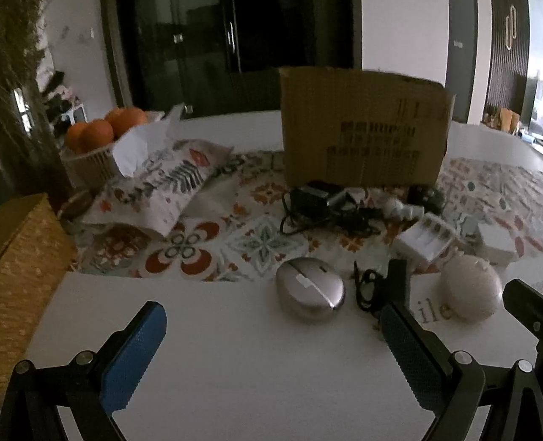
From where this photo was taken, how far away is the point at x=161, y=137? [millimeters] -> 316 mm.
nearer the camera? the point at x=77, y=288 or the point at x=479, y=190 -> The point at x=77, y=288.
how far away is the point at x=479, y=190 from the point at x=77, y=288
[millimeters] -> 603 mm.
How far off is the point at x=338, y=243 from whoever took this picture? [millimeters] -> 268 mm.
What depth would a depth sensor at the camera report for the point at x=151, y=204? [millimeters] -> 263 mm.
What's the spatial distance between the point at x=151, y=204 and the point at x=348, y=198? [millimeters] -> 238 mm.
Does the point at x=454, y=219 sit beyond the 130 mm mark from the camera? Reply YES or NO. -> YES.
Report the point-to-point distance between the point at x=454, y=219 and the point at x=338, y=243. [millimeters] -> 175 mm.
